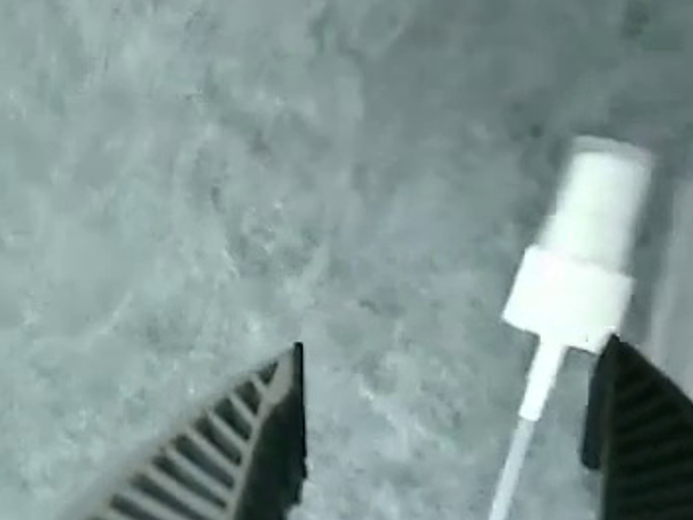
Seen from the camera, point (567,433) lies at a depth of 19.0 cm.
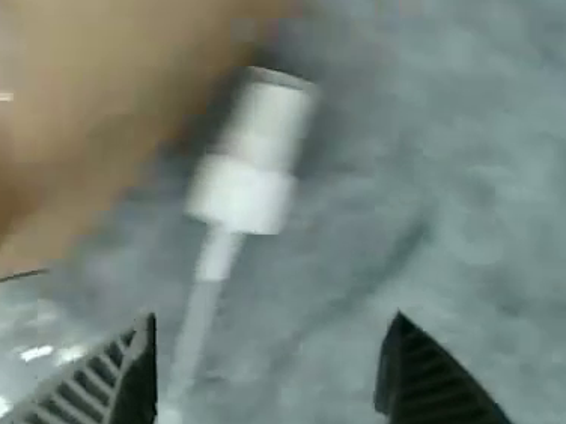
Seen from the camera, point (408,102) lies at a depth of 18.8 cm.
